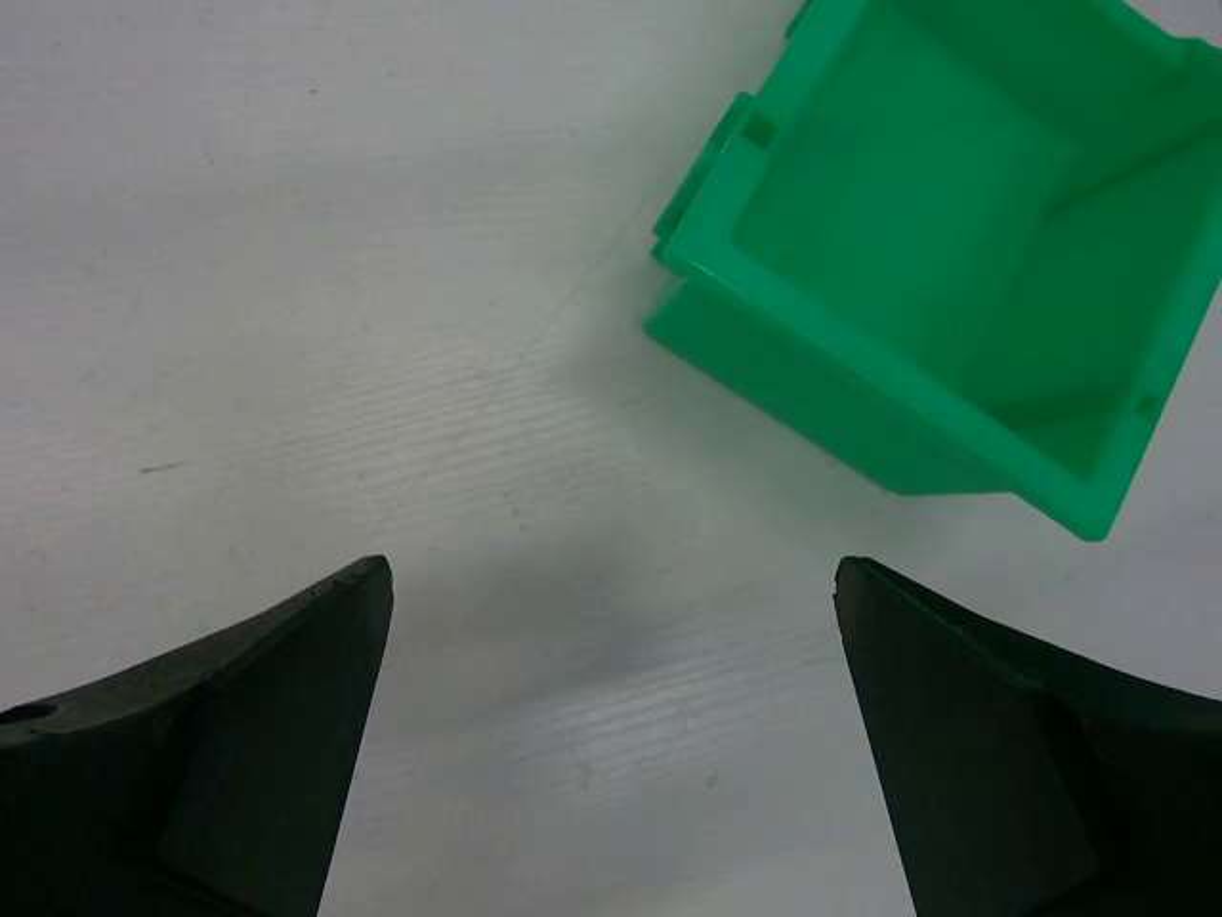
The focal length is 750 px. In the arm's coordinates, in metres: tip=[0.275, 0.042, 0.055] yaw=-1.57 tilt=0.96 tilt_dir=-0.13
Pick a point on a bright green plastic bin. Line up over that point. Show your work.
Bright green plastic bin: at (944, 247)
Going straight down, the gripper lands at: (578, 550)
Error right in the picture ≈ 0.120 m
Error up in the picture ≈ 0.099 m
Picture right, in the arm's axes = (cos(yaw), sin(yaw)) = (cos(-1.57), sin(-1.57)) = (0.001, -1.000)
Picture up, in the arm's axes = (-sin(yaw), cos(yaw)) = (1.000, 0.001)
Move = error right × picture right + error up × picture up = 0.120 × (0.001, -1.000) + 0.099 × (1.000, 0.001) = (0.099, -0.120) m
Goal = tip + move = (0.275, 0.042) + (0.099, -0.120) = (0.374, -0.078) m
Distance to move = √(0.099² + (-0.120)²) = 0.156 m
Lined up before the move (within 0.02 m)? 0.156 ≥ 0.02, so no
